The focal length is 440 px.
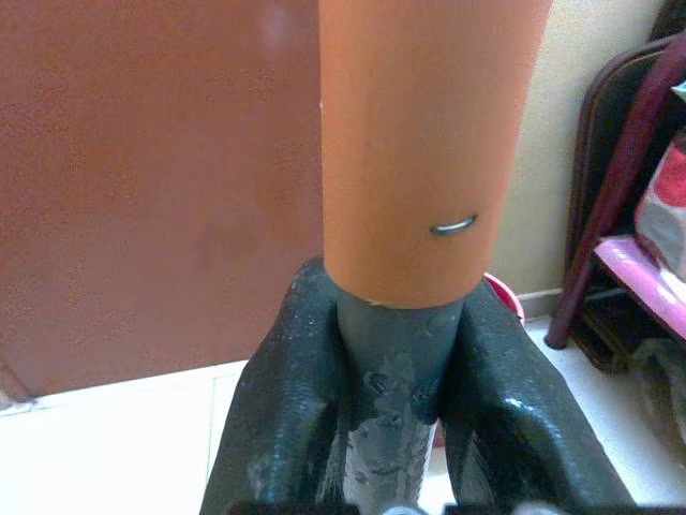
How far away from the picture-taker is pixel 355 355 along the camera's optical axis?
0.069 meters

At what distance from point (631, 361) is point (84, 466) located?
1.106 m

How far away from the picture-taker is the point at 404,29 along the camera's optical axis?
5.1 cm

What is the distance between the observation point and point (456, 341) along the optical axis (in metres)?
0.070

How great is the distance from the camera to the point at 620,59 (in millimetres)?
731

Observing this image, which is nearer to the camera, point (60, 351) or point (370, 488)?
point (370, 488)

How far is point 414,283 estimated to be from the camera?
5.8 centimetres

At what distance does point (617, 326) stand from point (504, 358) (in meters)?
0.976

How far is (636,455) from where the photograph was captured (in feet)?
2.723

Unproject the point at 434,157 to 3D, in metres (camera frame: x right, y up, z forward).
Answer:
(0.011, 0.013, 0.055)

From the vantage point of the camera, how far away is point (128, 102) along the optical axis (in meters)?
0.668

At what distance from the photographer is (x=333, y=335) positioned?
0.070m

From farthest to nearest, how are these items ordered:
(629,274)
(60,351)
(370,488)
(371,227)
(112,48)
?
(60,351) → (629,274) → (112,48) → (370,488) → (371,227)

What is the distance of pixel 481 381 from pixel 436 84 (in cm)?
4.0

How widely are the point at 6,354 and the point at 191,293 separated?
0.400m

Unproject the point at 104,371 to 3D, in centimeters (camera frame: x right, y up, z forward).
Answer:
(-54.3, -25.6, 97.3)

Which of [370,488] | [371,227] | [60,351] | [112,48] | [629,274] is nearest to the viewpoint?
[371,227]

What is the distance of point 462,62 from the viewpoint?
0.052 m

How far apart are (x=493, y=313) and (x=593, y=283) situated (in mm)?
954

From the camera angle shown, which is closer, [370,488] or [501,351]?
[501,351]

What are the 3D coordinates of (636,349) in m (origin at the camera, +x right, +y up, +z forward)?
(0.558, -0.177, 0.840)

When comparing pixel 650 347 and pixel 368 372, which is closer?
pixel 368 372

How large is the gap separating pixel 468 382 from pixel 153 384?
1085 millimetres
